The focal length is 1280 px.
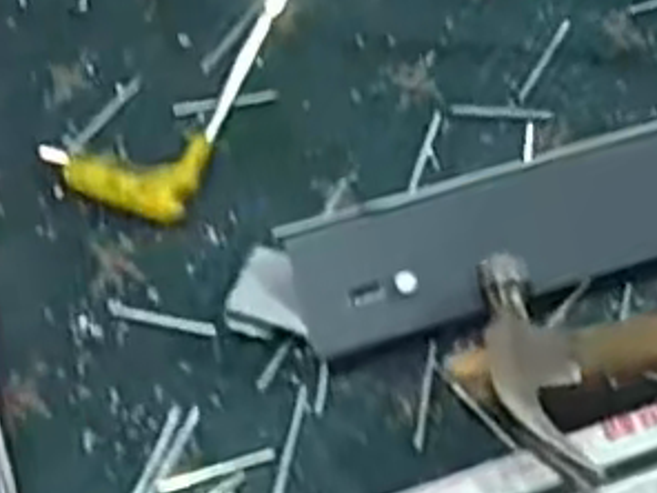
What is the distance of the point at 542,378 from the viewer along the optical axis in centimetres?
53.2

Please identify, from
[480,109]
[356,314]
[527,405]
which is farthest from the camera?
[480,109]

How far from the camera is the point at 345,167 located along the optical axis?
0.633 metres

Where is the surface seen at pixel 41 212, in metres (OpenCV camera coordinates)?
(-0.137, -0.017, 0.637)

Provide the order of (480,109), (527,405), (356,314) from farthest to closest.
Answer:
(480,109) → (356,314) → (527,405)

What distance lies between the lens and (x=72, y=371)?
0.603 m

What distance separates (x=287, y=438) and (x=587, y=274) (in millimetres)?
159

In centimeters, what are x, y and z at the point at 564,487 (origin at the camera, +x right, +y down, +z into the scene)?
(9.9, 10.1, 53.4)

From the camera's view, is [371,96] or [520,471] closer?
[520,471]

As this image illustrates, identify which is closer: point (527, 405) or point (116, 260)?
point (527, 405)

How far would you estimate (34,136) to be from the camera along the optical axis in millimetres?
649

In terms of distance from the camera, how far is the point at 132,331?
0.609m

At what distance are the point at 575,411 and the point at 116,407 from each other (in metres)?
0.208

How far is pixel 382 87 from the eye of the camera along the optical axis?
0.649 m

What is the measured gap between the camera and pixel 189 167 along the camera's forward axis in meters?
0.630

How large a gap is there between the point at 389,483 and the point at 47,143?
23.7cm

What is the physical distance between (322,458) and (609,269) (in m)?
0.160

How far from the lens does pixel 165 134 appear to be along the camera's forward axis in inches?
25.30

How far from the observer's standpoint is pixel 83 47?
0.667 meters

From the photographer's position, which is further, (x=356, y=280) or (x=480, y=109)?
(x=480, y=109)

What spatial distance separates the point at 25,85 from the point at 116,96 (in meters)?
0.046

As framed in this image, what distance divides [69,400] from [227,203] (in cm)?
11.7

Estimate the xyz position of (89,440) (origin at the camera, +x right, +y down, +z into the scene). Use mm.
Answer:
(-105, 86, 588)
